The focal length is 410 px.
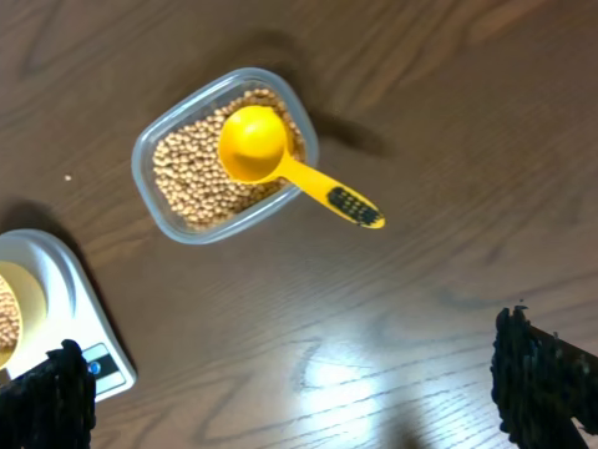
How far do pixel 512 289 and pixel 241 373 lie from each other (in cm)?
28.1

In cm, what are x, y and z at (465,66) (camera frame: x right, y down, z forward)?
(14.7, -14.0, 36.4)

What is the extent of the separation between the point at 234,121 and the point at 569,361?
12.29 inches

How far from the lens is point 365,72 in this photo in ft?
1.246

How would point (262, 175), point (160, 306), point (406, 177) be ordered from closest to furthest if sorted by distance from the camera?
point (262, 175) → point (406, 177) → point (160, 306)

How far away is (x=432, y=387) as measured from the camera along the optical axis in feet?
1.303

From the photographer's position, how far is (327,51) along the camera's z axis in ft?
1.262

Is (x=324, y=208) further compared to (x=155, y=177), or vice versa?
(x=324, y=208)

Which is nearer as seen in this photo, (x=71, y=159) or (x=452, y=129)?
(x=452, y=129)

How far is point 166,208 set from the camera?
363 millimetres

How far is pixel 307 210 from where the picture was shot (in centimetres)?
40.3

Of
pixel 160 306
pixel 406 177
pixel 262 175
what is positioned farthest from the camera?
pixel 160 306

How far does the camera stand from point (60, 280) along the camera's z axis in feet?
1.387

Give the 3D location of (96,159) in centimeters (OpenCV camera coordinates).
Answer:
(-22.8, -7.4, 44.1)

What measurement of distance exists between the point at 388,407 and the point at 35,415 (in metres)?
0.391

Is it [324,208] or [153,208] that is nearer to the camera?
[153,208]

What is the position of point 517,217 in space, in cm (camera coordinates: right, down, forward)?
(19.3, -0.6, 36.8)

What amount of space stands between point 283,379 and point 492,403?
202mm

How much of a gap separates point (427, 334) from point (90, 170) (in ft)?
1.310

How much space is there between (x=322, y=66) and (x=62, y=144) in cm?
30.5

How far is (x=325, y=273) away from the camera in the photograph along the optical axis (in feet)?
1.331

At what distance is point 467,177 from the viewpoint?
14.67 inches

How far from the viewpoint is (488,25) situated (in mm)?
358
